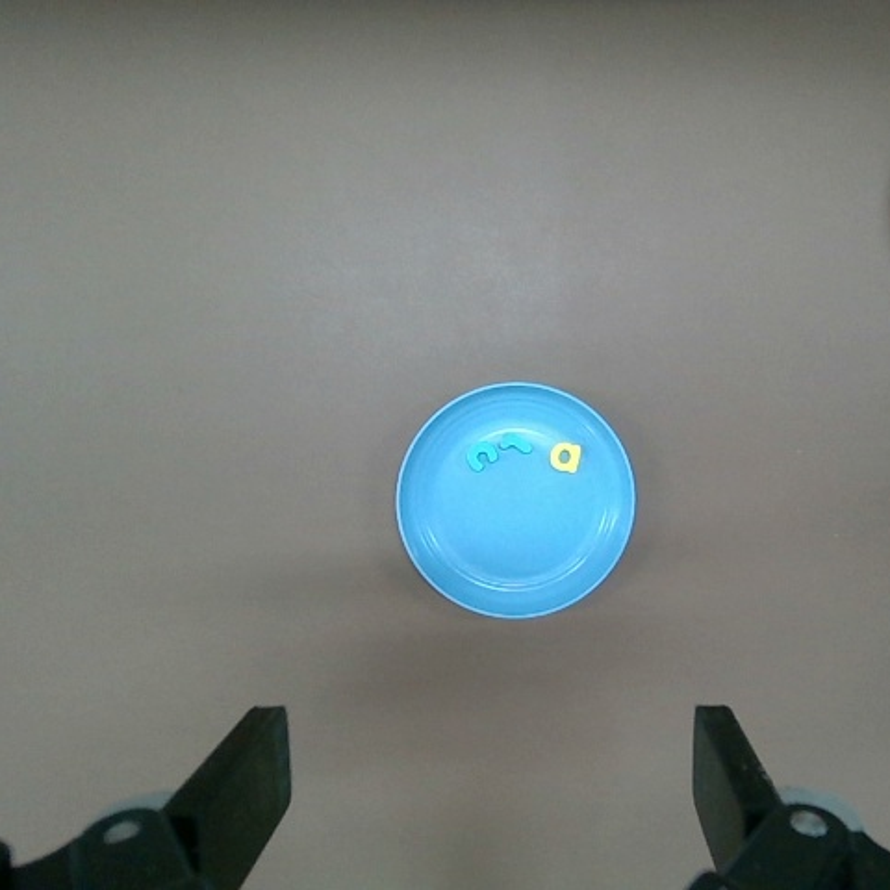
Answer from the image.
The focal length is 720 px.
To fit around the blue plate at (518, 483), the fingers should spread 20cm.
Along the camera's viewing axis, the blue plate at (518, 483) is 61cm out.
